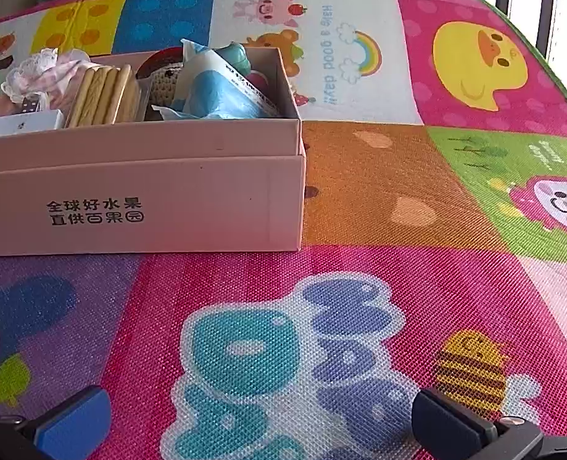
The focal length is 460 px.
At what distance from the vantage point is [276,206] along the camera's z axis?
0.704 feet

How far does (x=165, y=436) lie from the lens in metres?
0.138

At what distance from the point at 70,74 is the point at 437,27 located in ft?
1.246

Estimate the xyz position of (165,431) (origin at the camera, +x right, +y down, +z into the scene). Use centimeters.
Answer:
(-3.9, 6.7, 13.9)

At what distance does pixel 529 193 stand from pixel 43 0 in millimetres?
1110

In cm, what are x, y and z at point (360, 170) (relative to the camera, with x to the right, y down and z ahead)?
(5.3, -4.2, 31.5)

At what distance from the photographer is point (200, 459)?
5.17 inches

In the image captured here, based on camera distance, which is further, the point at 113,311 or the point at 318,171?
the point at 318,171

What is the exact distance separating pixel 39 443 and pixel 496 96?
19.21 inches

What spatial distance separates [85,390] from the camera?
112 mm

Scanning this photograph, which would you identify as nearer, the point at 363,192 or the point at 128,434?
the point at 128,434

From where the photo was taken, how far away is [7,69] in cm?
42.0

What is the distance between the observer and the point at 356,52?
43.7 centimetres

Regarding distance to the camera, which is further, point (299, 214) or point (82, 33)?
point (82, 33)

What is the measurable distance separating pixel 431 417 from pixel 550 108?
1.455 feet

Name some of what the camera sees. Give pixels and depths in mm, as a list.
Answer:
- play mat (376, 188): 292 mm

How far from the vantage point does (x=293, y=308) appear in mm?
194

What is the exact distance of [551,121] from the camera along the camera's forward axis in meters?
0.415
